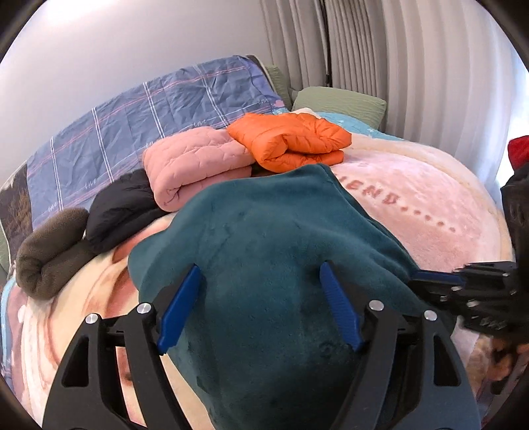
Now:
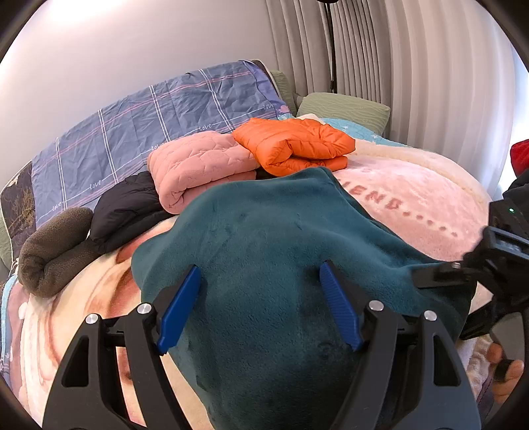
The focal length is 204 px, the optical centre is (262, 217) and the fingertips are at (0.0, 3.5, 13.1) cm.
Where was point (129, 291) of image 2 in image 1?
[126, 291]
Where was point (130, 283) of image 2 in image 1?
[126, 283]
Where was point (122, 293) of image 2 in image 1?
[119, 293]
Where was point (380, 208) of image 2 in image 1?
[377, 203]
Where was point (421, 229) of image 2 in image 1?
[419, 225]
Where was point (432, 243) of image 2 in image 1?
[430, 239]
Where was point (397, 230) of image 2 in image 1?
[395, 227]
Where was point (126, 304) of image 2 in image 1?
[124, 304]
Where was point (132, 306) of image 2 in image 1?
[131, 306]
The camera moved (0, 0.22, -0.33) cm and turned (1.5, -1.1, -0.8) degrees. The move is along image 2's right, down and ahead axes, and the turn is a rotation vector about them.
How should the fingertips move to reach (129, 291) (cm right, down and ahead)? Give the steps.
Same point in image 1: (126, 291)
Lens distortion: too large to triangulate
Depth ≈ 24.9 cm
Right of the camera ≈ -20.4 cm
Down from the camera ≈ 11.3 cm
Offset = (right, down, depth) - fingertips = (-20.4, 11.3, 24.9) - (0.0, 3.5, 13.1) = (-20.4, 7.8, 11.8) cm
Would closing now pinch that exact spot? no
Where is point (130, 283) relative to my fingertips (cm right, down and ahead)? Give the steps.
Same point in image 1: (126, 283)
Lens distortion: too large to triangulate
Depth ≈ 26.0 cm
Right of the camera ≈ -20.8 cm
Down from the camera ≈ 10.4 cm
Offset = (right, down, depth) - fingertips = (-20.8, 10.4, 26.0) - (0.0, 3.5, 13.1) = (-20.8, 6.9, 12.9) cm
Would closing now pinch that exact spot? no
